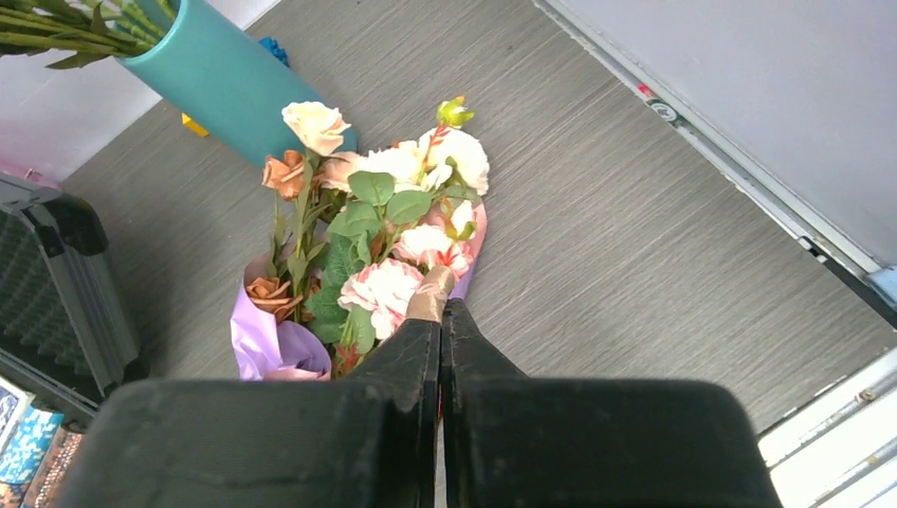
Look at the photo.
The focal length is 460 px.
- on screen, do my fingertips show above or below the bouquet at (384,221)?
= below
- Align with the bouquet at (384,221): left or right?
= left
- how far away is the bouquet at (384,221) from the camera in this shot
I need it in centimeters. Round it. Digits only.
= 38
